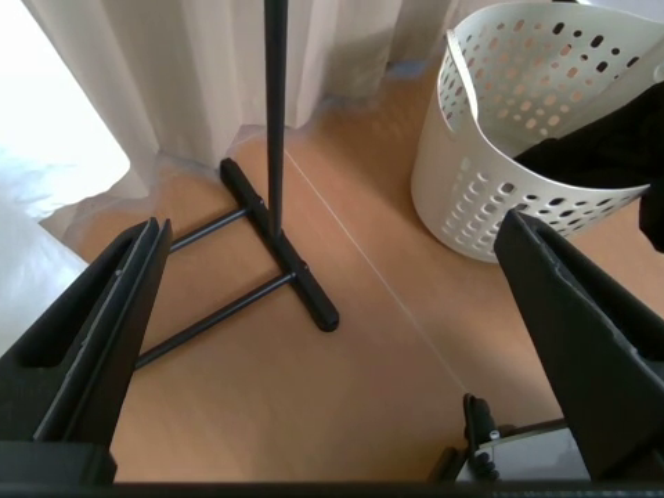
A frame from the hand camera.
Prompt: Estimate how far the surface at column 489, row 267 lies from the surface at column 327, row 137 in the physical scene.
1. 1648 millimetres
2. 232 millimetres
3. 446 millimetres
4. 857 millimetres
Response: 3.

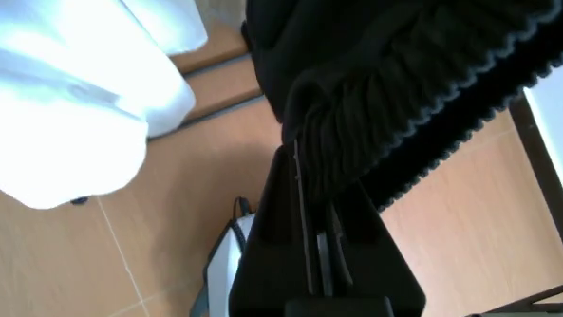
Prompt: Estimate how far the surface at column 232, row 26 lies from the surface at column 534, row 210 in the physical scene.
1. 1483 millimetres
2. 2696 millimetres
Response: 1.

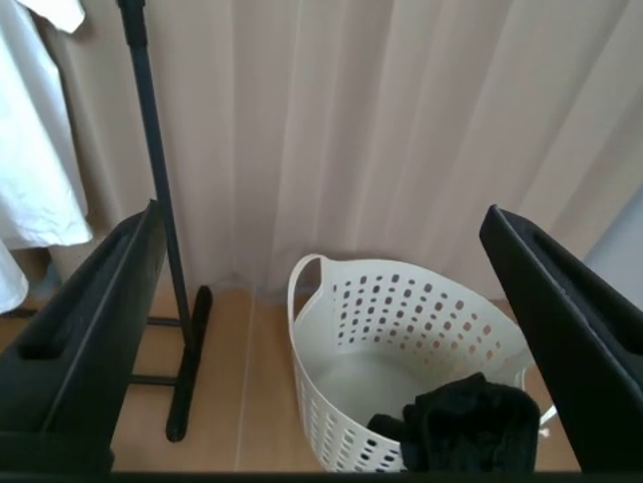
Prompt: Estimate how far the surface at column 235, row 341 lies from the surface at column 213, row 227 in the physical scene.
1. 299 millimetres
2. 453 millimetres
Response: 1.

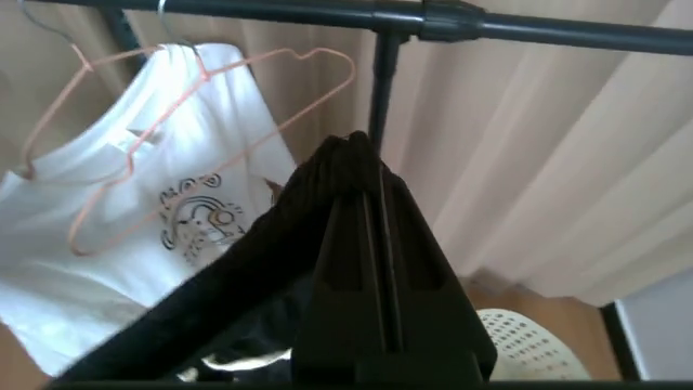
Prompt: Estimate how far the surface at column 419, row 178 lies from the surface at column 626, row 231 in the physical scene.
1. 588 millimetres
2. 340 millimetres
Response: 1.

